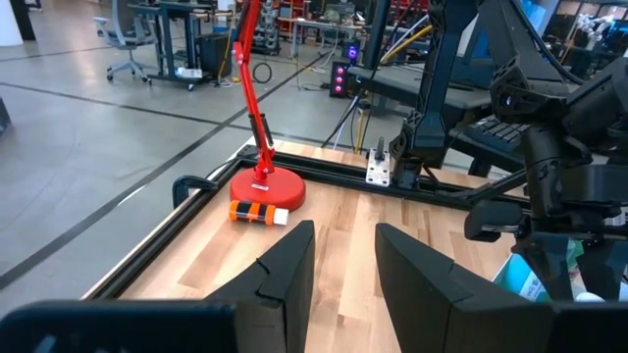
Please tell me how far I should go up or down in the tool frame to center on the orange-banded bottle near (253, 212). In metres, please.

0.181 m down

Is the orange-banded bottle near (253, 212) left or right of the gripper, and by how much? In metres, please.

0.118 m left

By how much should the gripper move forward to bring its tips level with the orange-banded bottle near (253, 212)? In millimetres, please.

390 mm

